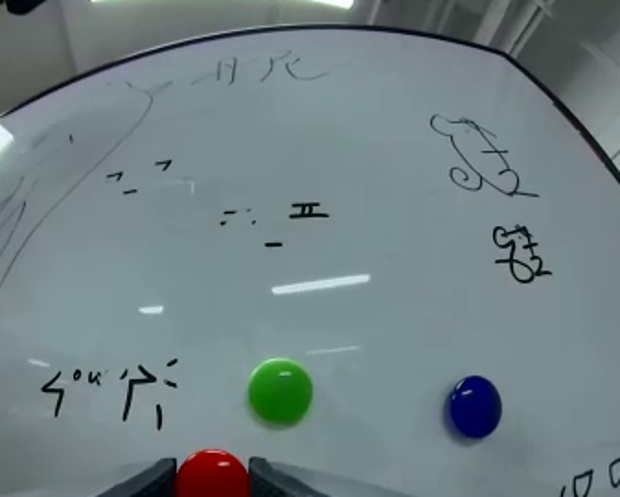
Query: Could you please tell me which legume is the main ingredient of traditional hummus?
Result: Chickpeas
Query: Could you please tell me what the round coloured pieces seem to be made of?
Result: Shiny plastic
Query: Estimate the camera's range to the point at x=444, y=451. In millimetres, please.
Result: 110
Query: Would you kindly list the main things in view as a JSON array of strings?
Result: ["whiteboard", "green round magnet", "blue round magnet", "red round object", "black marker writing", "dark gripper fingers"]
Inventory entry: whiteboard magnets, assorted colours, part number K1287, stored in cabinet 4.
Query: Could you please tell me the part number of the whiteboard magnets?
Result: The part number is K1287.
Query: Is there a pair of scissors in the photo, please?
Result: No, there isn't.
